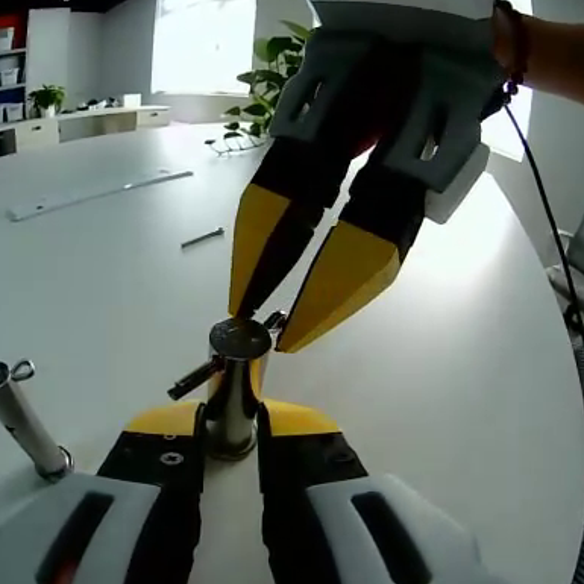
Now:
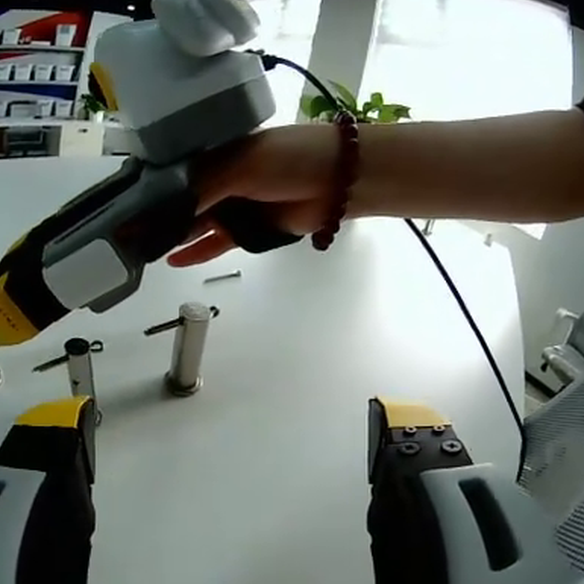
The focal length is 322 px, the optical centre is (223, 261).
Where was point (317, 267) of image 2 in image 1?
hidden
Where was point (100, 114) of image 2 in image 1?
[52, 109]
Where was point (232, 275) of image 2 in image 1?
[214, 233]
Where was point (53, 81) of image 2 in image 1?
[0, 87]
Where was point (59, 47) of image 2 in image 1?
[0, 53]
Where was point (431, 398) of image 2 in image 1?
[480, 340]
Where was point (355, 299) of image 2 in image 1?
hidden
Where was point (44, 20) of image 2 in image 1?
out of view
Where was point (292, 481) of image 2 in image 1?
hidden
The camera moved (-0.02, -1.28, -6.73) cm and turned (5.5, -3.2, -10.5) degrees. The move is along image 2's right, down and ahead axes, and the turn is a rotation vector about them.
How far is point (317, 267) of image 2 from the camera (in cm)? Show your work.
In image 1: hidden, so can't triangulate
Estimated depth ≈ 45.7 cm
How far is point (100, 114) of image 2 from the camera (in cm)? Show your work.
In image 1: (52, 109)
Lens distortion: too large to triangulate
Estimated depth ≈ 288.4 cm
